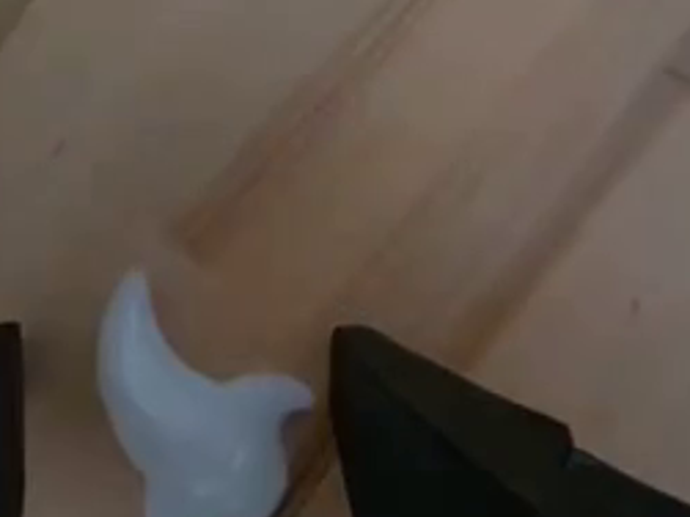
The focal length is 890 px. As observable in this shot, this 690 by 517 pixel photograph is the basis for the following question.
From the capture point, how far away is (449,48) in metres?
0.107

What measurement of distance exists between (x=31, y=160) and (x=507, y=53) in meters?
0.057

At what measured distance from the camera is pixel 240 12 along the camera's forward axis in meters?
0.103

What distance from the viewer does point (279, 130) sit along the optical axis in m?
0.105

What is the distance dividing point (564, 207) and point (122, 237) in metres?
0.051

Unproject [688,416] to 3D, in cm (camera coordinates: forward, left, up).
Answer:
(11.4, -3.8, -1.8)

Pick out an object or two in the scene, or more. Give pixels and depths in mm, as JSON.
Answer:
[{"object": "small white trinket", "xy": [193, 449], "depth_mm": 106}]

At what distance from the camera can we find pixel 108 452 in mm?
105

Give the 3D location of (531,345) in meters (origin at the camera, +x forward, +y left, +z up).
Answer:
(0.111, -0.021, -0.010)

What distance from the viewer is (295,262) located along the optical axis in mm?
106

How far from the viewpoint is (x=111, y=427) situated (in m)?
0.105

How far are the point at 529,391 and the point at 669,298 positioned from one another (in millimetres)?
19

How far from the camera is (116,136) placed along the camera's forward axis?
0.102m

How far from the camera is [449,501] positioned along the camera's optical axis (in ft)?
0.271

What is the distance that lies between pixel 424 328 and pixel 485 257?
0.011 meters
